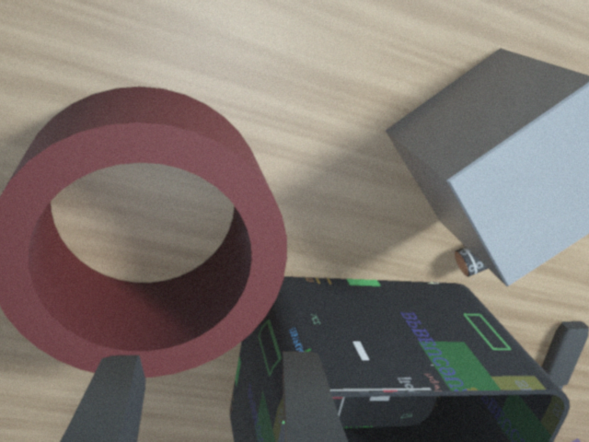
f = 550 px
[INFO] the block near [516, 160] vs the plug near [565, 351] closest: the block
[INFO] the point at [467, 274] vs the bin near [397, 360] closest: the bin near [397, 360]
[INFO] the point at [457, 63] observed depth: 23.6 cm
